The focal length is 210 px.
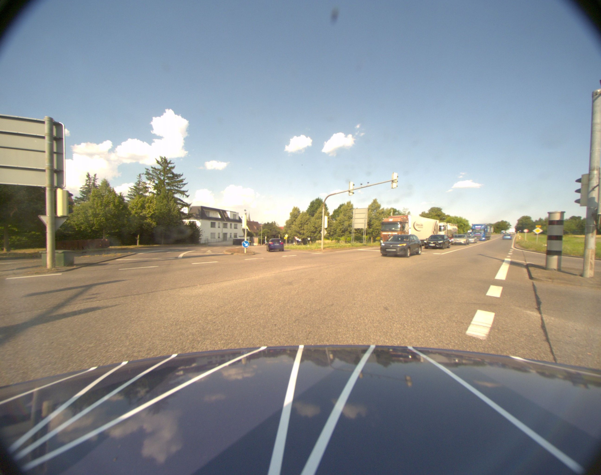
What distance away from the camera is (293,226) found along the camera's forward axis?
5231cm

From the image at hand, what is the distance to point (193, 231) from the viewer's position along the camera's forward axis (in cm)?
4708

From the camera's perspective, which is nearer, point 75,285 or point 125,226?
point 75,285

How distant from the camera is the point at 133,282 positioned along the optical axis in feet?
24.8

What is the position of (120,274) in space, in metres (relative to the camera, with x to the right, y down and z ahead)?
(-7.64, 1.46, 8.93)

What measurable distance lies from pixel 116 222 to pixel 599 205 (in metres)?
38.1

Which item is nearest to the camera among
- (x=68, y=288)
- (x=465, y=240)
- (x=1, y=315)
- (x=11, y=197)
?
(x=1, y=315)

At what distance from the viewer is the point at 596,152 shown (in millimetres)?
6871

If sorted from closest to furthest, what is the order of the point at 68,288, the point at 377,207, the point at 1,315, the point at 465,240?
the point at 1,315, the point at 68,288, the point at 465,240, the point at 377,207

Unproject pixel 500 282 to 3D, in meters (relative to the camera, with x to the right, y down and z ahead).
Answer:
(7.12, 1.54, 7.57)

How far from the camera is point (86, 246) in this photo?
70.9ft

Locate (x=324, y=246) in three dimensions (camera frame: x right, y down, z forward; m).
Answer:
(2.70, 0.83, 24.90)

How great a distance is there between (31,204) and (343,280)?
23788 mm

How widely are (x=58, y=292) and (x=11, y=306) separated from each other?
4.20 ft

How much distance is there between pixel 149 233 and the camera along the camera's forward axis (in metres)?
34.3

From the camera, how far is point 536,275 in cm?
830

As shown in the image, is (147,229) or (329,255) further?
(147,229)

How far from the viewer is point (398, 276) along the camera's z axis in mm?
8754

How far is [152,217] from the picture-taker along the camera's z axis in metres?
32.8

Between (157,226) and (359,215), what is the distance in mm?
32746

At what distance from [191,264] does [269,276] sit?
5.88m

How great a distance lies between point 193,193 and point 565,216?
167 feet
